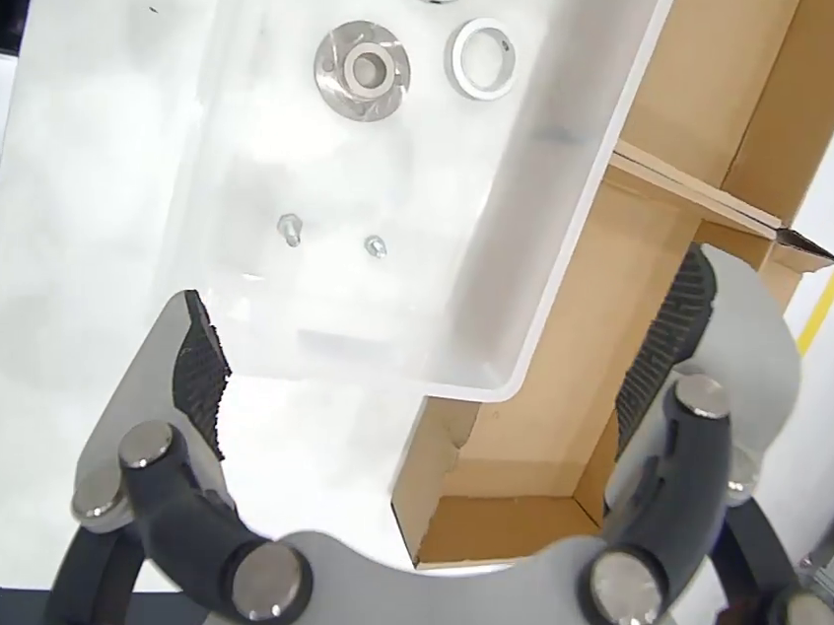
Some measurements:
The width of the round metal flange at <359, 64> is 55 millimetres.
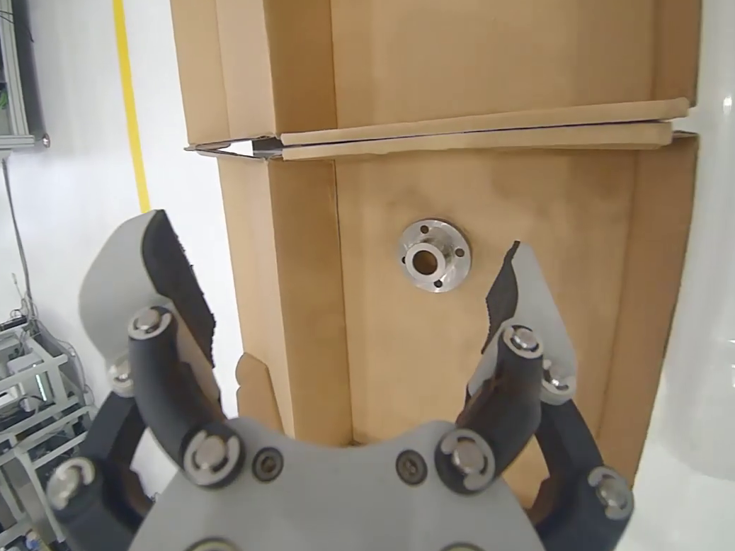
The width of the silver metal flange at <433, 251> is 47 millimetres.
